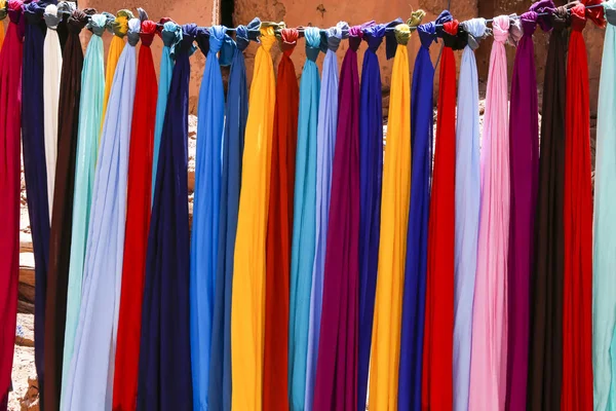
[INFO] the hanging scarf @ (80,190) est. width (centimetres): 12.8
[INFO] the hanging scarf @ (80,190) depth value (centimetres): 336.9
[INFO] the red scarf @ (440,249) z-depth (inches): 124.3
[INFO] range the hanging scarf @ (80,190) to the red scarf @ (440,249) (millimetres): 1336
